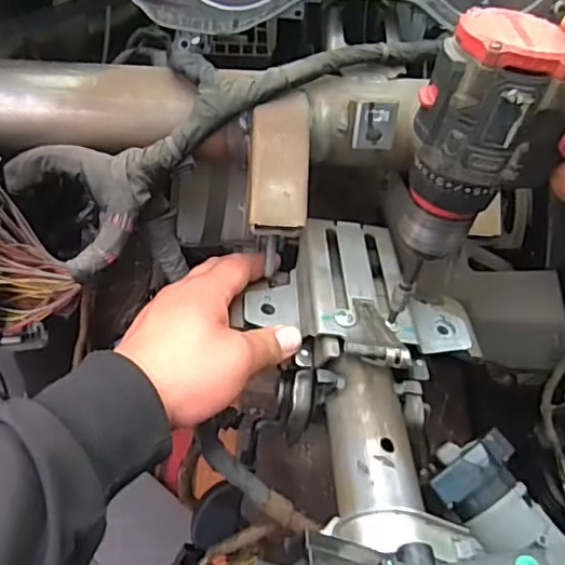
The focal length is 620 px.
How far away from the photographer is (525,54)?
28.3 cm

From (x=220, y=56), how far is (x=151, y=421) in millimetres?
352

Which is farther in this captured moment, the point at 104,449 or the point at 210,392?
the point at 210,392

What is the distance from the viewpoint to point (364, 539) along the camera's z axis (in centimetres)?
35.8

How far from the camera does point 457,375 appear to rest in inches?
33.74

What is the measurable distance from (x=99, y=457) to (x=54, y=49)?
42.9cm

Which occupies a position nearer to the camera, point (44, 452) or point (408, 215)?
point (44, 452)

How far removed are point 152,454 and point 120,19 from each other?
44.1cm

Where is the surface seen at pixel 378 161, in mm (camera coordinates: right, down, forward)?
(69, -90, 467)

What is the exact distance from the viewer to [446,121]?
316 millimetres

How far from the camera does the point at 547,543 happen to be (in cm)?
37.1

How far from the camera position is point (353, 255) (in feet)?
1.60

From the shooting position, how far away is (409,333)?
0.45 m

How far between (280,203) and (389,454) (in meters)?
0.17

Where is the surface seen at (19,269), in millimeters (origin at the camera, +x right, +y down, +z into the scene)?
(-175, -8, 400)

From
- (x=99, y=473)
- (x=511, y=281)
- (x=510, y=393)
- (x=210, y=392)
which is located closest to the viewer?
(x=99, y=473)

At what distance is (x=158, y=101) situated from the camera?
42.9 cm

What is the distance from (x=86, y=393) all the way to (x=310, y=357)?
161mm

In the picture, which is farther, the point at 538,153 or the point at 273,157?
the point at 273,157

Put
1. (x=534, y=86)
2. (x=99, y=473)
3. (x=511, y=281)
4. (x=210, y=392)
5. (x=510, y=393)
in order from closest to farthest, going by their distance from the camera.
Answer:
(x=534, y=86), (x=99, y=473), (x=210, y=392), (x=511, y=281), (x=510, y=393)

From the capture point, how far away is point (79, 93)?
42.3 cm

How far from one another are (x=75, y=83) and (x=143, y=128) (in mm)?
58

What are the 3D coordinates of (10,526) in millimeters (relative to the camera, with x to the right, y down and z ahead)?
(-123, 110, 280)
